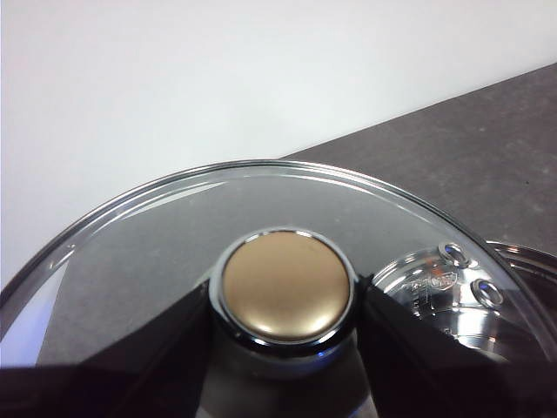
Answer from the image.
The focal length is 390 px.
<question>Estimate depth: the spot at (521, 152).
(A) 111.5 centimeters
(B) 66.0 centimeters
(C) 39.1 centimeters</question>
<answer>B</answer>
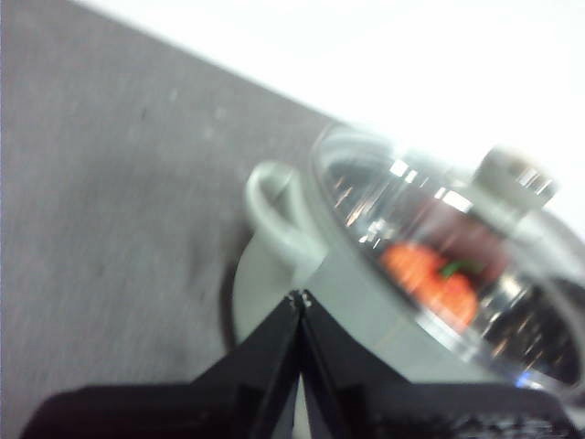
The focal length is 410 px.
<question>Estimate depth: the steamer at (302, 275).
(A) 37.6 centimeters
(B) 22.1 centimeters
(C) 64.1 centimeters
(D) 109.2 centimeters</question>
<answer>B</answer>
